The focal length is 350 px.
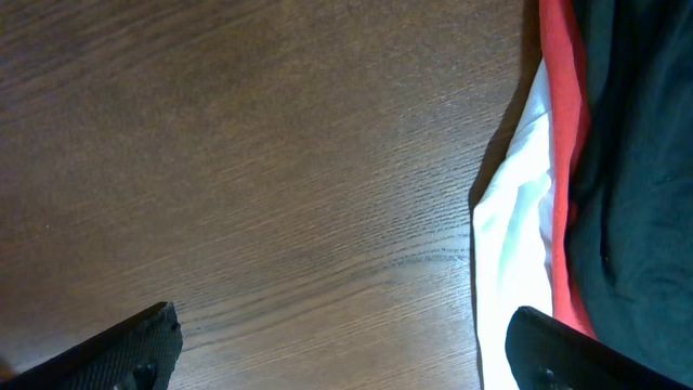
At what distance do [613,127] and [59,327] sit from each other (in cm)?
35.4

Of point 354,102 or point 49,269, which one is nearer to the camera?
point 354,102

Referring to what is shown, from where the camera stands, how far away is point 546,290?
0.229 meters

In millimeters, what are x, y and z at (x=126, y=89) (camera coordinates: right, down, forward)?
(-117, -56, 188)

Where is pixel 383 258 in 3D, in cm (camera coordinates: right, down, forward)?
(2.6, 4.1, 22.4)

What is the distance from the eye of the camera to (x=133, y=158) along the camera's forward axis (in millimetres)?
199

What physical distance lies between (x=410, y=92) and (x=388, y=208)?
0.224 ft

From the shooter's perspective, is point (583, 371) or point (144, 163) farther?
point (144, 163)

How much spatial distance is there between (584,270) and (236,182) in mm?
211

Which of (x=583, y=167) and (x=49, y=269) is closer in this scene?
(x=583, y=167)

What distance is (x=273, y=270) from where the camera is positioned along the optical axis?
0.223 m

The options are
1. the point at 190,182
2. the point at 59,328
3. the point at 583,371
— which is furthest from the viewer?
the point at 59,328

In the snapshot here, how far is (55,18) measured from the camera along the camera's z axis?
17.6 cm

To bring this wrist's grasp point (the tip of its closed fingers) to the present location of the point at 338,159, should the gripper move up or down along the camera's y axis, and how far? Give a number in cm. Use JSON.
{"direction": "up", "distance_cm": 5.4}

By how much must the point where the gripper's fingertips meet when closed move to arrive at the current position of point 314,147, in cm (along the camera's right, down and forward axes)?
(-1.6, -6.1, 10.6)

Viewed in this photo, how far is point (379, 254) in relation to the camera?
0.730ft

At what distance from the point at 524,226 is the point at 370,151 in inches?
4.17

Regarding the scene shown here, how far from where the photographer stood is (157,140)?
19.6cm

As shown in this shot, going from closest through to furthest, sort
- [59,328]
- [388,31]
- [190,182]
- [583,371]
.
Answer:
[583,371] → [388,31] → [190,182] → [59,328]

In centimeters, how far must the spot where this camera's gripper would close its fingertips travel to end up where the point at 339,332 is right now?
15.7

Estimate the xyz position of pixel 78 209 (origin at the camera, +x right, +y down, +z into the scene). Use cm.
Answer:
(-15.8, 1.0, 20.7)

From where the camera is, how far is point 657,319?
22.4 centimetres

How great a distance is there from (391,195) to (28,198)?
0.704ft

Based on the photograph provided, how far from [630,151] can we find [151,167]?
25.5 cm

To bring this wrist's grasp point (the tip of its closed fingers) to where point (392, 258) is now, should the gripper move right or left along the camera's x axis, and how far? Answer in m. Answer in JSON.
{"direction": "right", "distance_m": 0.031}

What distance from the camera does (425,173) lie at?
0.208m

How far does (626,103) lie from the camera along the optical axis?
0.172 meters
